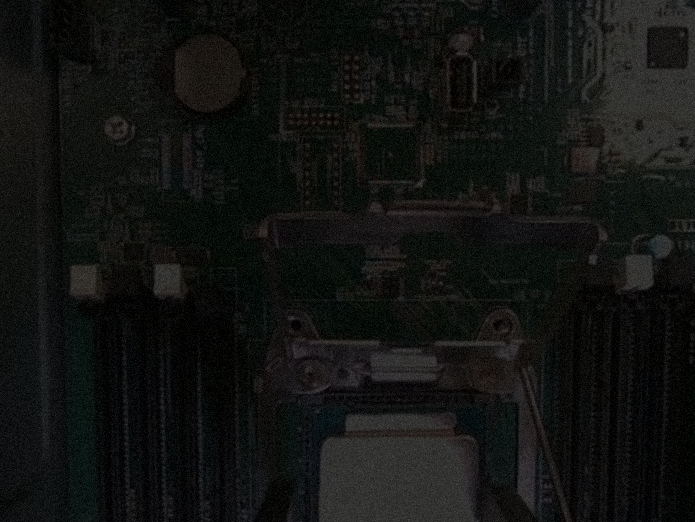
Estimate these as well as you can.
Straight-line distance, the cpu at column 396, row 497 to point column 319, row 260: 7 cm.
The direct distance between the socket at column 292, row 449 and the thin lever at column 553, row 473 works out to 7 cm.
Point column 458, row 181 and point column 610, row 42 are 6 cm apart.
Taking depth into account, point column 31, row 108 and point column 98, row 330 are 6 cm apart.
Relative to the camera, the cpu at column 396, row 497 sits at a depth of 16 cm.
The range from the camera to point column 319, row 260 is 17 cm.
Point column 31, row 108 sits 16 cm from the camera.
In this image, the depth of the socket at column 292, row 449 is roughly 17 cm.
